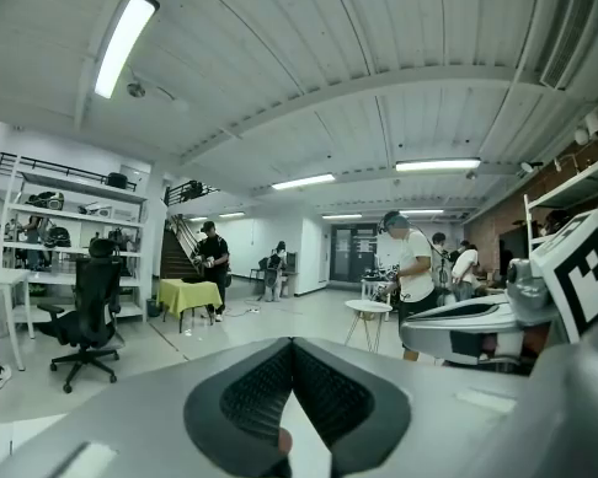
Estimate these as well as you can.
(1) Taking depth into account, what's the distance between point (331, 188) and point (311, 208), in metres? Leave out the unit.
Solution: 1.35
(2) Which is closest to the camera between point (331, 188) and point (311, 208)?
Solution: point (331, 188)
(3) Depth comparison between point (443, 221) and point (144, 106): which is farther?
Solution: point (443, 221)
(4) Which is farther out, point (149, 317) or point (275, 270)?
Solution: point (275, 270)
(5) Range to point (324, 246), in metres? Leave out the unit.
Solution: 6.01
